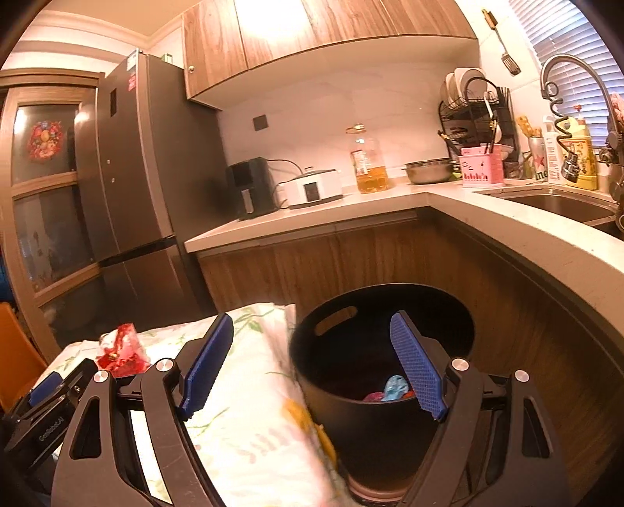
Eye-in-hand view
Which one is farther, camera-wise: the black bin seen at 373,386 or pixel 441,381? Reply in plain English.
Of the black bin seen at 373,386 and pixel 441,381, the more remote from the camera is the black bin seen at 373,386.
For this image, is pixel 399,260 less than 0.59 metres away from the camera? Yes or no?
No.
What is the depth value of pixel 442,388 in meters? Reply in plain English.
Pixel 442,388 appears at a camera distance of 0.062 metres.
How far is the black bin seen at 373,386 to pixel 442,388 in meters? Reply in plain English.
A string stretched from the black bin seen at 373,386 to pixel 442,388 would measure 0.380 metres.
